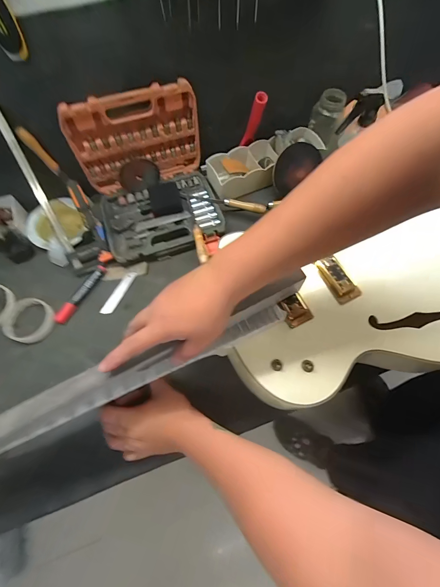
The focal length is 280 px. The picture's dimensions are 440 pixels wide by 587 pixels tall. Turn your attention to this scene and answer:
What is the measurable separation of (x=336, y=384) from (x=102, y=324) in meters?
0.432

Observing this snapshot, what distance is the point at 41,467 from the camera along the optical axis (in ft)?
1.460

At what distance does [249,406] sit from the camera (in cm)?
52.0

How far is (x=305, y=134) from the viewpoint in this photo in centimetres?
68.2

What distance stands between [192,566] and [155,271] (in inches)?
51.59

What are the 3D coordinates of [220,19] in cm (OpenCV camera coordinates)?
(0.0, -44.3, 45.7)

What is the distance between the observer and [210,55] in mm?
501

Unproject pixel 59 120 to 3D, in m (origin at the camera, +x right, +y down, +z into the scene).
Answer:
(-0.285, -0.307, 0.502)

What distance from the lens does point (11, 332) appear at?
1.753 feet

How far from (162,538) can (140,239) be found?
130.3 centimetres

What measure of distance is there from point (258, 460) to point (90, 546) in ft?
3.920

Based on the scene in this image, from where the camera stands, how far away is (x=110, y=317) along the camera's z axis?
565mm

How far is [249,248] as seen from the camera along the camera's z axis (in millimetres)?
305

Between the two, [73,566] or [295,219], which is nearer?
[295,219]

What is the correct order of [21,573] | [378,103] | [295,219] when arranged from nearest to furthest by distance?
[295,219] < [378,103] < [21,573]

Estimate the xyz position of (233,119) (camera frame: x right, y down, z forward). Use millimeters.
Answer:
(32, -395, 643)

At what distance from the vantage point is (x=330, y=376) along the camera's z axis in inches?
16.40

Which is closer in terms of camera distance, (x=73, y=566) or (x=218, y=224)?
(x=218, y=224)

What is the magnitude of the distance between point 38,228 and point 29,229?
0.058ft

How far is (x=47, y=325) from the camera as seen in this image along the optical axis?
1.780 feet

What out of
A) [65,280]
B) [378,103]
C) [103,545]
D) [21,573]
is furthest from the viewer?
[103,545]

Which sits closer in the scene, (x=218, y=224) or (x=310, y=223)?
(x=310, y=223)

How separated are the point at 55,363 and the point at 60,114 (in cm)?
44.3
